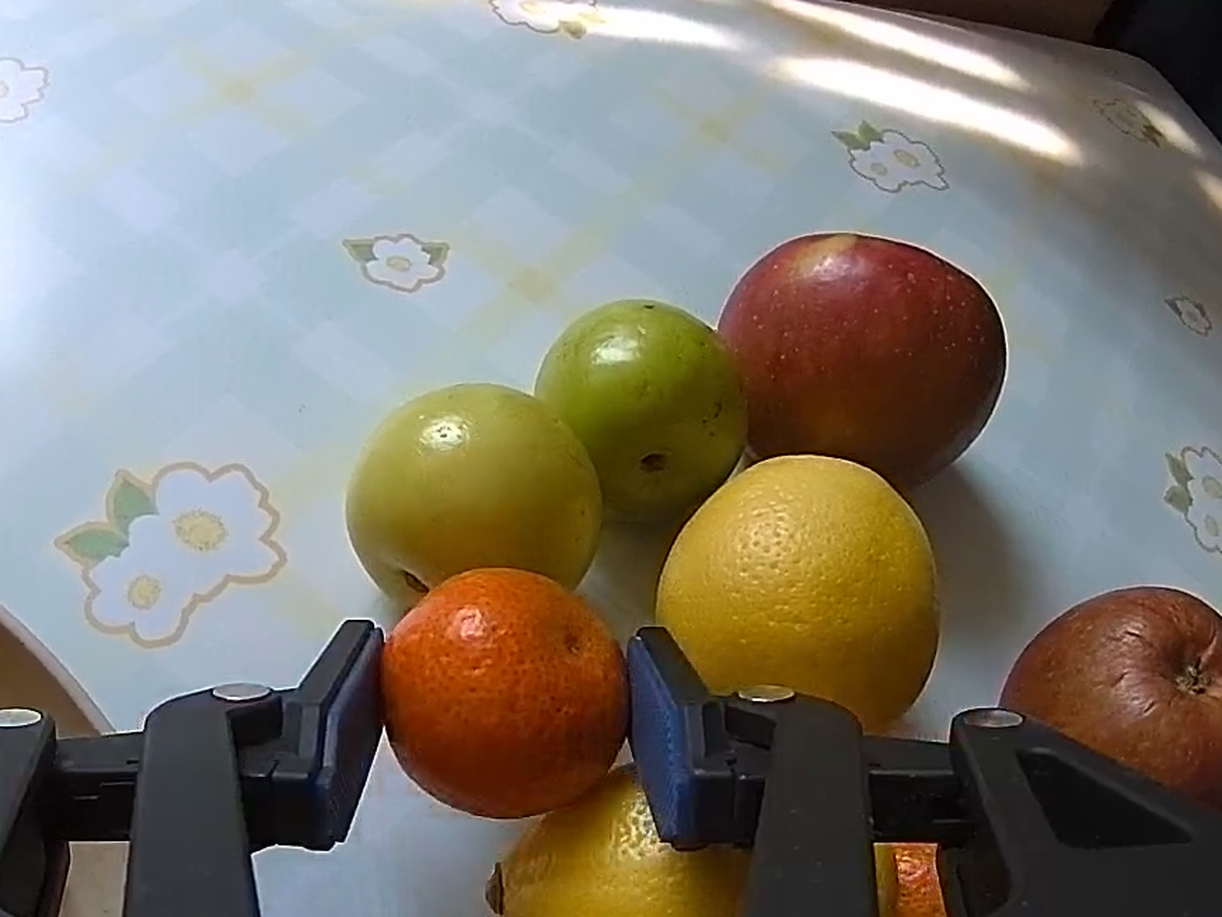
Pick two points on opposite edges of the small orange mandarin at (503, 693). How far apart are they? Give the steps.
True size ≈ 3.5 cm
Endpoints: (495, 567), (512, 819)
Size in pixels = sqrt((512 - 495)^2 + (819 - 567)^2) = 253 px
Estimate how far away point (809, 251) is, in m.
0.230
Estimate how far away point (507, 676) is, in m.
0.130
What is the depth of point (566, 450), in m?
0.185
